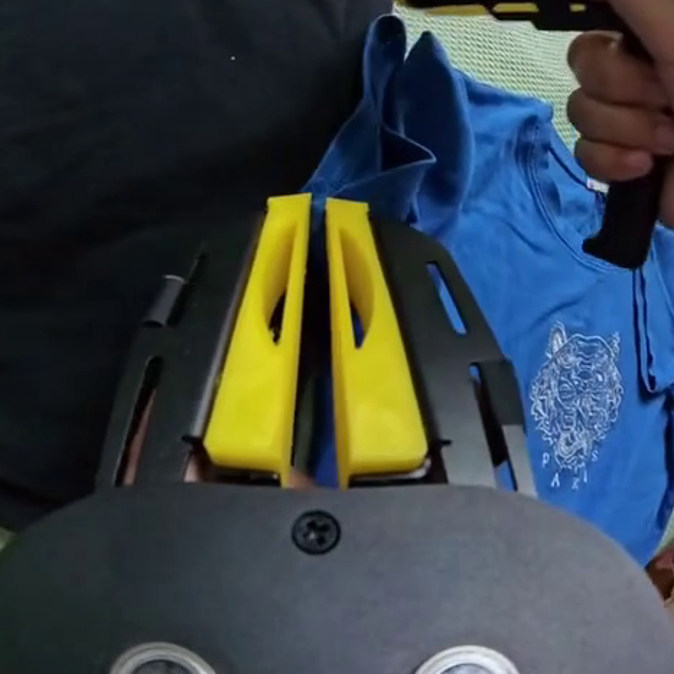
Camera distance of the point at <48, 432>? approx. 6.3 in
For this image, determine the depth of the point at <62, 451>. approx. 6.4 in
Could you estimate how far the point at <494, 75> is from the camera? approx. 12.1 in
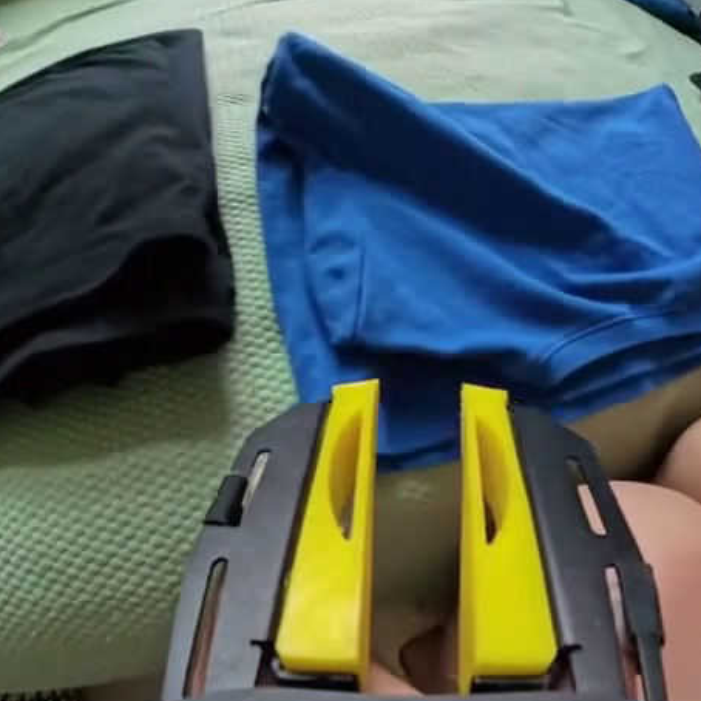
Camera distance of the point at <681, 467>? approx. 10.7 in
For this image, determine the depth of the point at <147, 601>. approx. 8.9 in
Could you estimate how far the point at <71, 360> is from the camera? approx. 9.3 in
